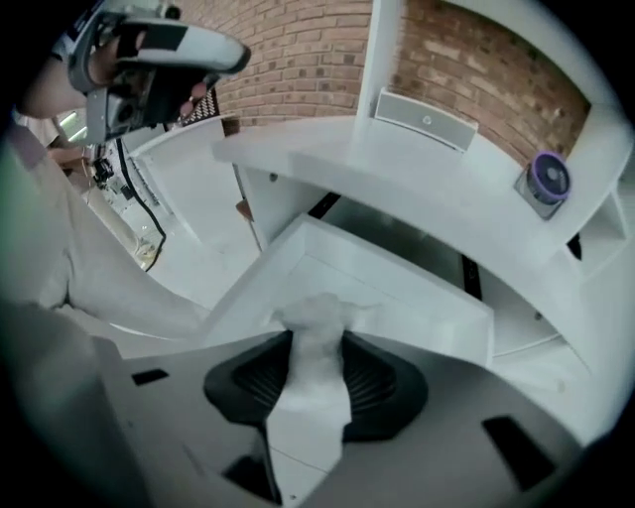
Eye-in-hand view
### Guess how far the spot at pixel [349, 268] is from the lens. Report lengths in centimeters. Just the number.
23.1

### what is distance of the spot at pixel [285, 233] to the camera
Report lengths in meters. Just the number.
0.199

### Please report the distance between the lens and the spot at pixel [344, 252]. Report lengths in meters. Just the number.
0.212

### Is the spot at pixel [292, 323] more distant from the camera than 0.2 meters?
No.

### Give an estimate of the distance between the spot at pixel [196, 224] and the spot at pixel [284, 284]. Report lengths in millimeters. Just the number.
833

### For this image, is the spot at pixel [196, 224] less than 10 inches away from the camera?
No.

